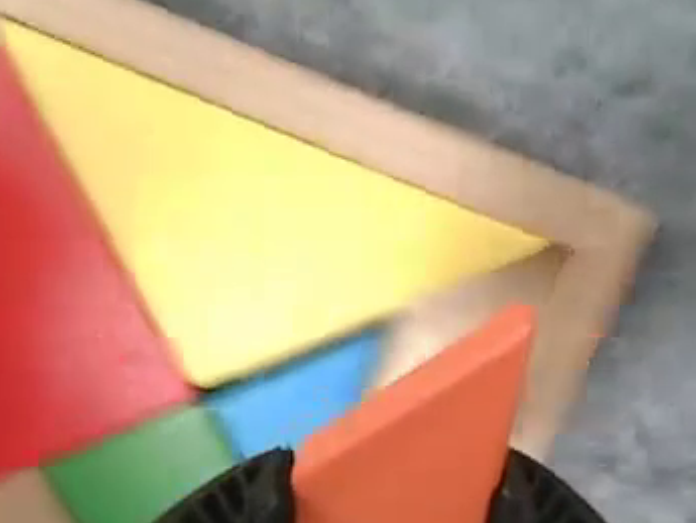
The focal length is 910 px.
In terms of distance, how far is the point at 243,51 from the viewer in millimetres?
157

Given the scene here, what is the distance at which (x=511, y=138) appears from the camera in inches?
6.30

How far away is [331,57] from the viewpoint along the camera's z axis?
0.532 ft

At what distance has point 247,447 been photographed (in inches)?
6.80

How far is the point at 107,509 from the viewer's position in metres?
0.180

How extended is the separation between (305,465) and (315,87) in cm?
6.8

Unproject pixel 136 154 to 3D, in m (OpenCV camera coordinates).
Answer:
(-0.037, -0.018, 0.164)

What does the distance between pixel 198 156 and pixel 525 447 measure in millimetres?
79

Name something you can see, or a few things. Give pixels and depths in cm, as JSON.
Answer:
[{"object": "yellow triangle", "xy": [251, 237], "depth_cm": 16.3}]

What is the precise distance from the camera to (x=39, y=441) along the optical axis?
0.591 ft

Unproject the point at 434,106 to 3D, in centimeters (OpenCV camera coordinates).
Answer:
(1.5, -2.7, 16.1)

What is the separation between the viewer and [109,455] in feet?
0.584

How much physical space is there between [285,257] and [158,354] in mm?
31

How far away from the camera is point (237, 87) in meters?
0.160

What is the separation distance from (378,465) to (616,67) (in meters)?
0.082
